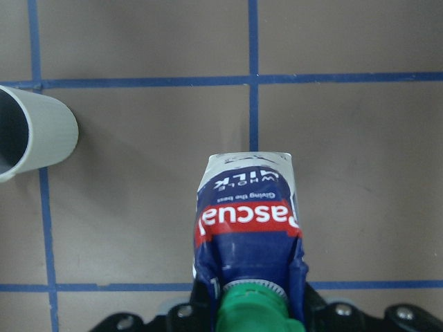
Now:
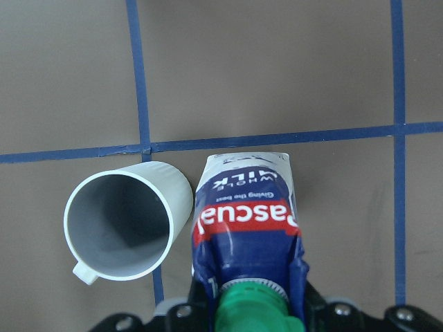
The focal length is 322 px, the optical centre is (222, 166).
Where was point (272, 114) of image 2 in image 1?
[149, 60]
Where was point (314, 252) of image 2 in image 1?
[183, 182]
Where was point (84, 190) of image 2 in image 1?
out of view
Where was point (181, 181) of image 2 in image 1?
[61, 111]
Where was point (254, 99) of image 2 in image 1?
[133, 46]
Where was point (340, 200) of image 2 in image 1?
[205, 138]
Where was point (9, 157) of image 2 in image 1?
out of view
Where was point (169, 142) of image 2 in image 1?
[58, 80]
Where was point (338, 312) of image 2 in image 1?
on the gripper
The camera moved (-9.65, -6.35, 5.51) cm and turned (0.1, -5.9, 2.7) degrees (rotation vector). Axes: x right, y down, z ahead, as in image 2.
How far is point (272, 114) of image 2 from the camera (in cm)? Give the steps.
Match in image 1: (149, 60)
Lens distortion: small
Corrected for the turn = (149, 60) rotated by (-0.1, 5.9, -2.7) degrees = (178, 65)
Shift in x = 178 - 272 = -94 px
Pixels from centre = 178 - 222 = -44 px
Depth = (focal length · move right - pixels from centre · move ahead) / shift = (322 · (-9.65) - (-44) · 5.51) / (-94) = (-3107.3 - (-242.44)) / (-94) = -2864.86 / (-94) = 30.5 cm
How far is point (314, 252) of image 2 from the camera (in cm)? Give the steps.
Match in image 1: (183, 182)
Lens distortion: small
Corrected for the turn = (183, 182) rotated by (-0.1, 5.9, -2.7) degrees = (217, 183)
Shift in x = 217 - 314 = -97 px
Pixels from centre = 217 - 222 = -5 px
Depth = (focal length · move right - pixels from centre · move ahead) / shift = (322 · (-9.65) - (-5) · 5.51) / (-97) = (-3107.3 - (-27.55)) / (-97) = -3079.75 / (-97) = 31.8 cm
